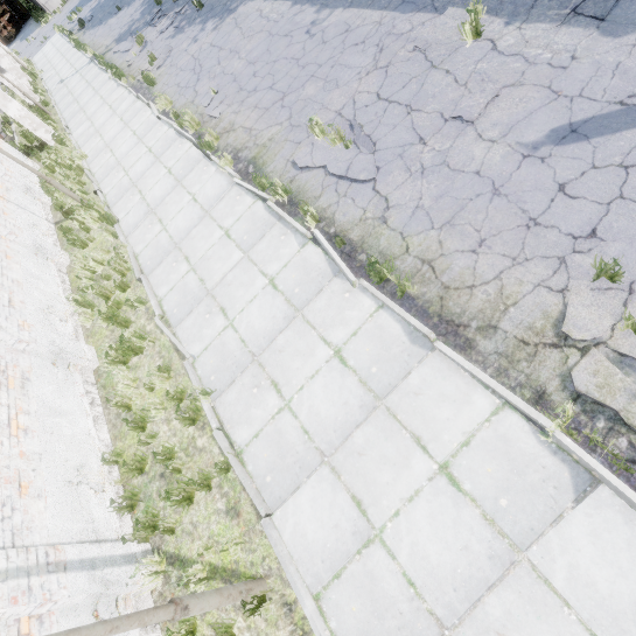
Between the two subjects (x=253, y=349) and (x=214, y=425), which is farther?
(x=253, y=349)

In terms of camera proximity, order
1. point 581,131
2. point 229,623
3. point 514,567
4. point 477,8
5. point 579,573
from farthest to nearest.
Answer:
point 477,8
point 581,131
point 229,623
point 514,567
point 579,573

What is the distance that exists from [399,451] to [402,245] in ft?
9.43

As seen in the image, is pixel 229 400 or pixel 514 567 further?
pixel 229 400

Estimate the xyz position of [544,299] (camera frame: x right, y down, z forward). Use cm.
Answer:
(261, -22, 421)

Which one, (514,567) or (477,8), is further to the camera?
(477,8)

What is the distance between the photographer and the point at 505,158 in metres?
5.23

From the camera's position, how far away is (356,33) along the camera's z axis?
8.58 metres

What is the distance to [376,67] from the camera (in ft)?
25.1

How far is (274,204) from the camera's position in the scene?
7144mm

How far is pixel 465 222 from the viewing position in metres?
5.12

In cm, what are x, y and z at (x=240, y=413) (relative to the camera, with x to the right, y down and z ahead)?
(-114, 142, 566)

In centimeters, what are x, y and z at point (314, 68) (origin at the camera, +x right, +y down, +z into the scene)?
(-8, -600, 882)

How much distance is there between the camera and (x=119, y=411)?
694cm

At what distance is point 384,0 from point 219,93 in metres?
4.96

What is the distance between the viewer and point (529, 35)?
5.96 m

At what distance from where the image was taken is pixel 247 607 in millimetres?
4458

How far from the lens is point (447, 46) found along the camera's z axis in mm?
6838

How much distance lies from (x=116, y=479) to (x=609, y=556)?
6543 mm

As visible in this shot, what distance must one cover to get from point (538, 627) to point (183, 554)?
13.8 ft

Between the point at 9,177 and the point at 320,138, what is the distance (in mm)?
11422

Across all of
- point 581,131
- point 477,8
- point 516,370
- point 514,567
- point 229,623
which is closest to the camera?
point 514,567

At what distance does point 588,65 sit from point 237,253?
633cm
